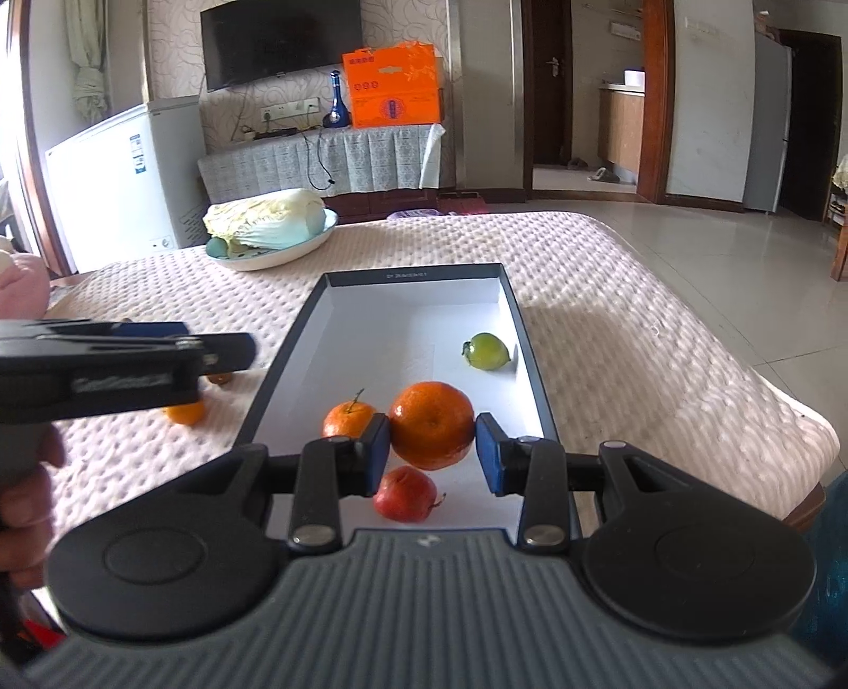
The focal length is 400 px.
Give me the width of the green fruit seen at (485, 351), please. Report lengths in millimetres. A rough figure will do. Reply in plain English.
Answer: From the image, the width of the green fruit seen at (485, 351) is estimated at 29 millimetres.
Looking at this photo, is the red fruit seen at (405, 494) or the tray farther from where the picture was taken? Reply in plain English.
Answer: In terms of distance to the camera, between the red fruit seen at (405, 494) and the tray the larger belongs to the tray.
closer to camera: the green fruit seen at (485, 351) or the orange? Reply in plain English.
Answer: From the camera's viewpoint, the closer of the green fruit seen at (485, 351) and the orange is the orange.
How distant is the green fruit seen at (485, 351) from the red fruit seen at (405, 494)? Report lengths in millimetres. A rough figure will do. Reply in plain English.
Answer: The distance of the red fruit seen at (405, 494) from the green fruit seen at (485, 351) is about 131 millimetres.
